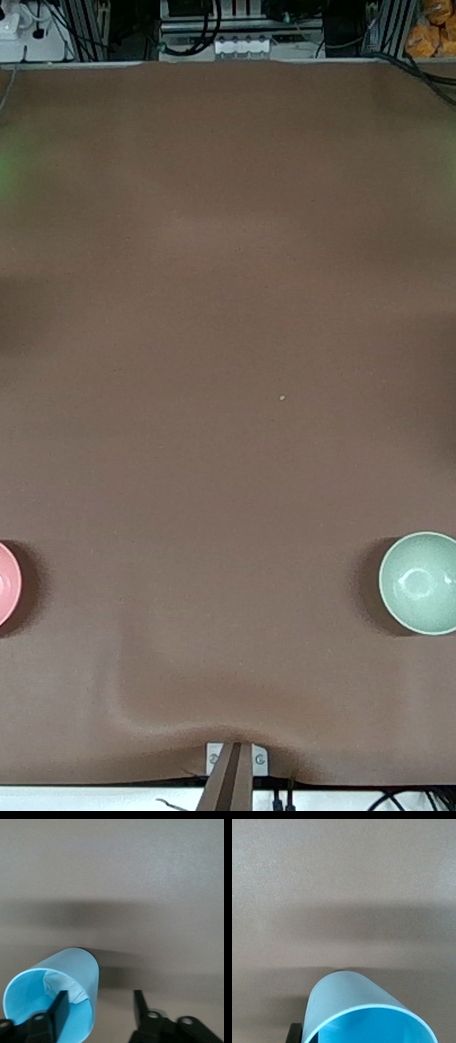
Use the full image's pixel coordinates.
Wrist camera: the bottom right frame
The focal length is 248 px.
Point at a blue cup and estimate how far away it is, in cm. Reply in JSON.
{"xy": [368, 1031], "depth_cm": 20.2}
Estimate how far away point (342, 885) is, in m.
0.20
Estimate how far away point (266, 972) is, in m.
0.22
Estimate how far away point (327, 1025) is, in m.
0.22
